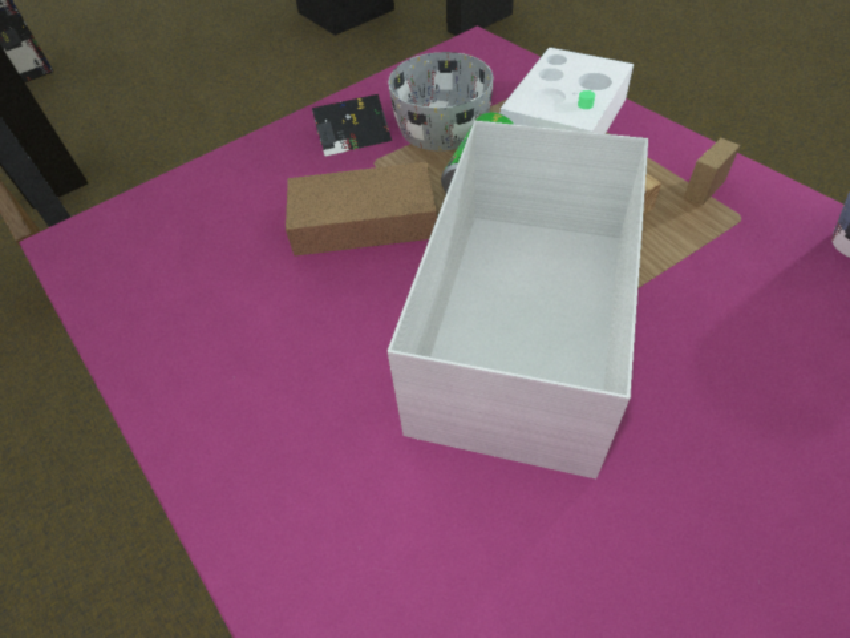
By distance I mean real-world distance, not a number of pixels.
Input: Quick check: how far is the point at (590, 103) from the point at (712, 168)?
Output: Roughly 179 millimetres
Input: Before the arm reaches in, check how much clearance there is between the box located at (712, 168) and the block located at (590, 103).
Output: Roughly 131 millimetres
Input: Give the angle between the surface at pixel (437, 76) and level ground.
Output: Roughly 83°
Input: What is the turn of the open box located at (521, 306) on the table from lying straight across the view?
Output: Roughly 75°
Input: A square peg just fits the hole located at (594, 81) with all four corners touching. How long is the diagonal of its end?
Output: Roughly 46 millimetres
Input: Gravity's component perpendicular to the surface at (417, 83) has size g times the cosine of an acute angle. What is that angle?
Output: Roughly 82°
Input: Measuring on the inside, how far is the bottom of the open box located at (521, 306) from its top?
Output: Roughly 137 millimetres
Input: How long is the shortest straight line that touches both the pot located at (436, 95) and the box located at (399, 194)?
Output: Roughly 75 millimetres
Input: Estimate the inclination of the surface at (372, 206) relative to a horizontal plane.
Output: Roughly 0°
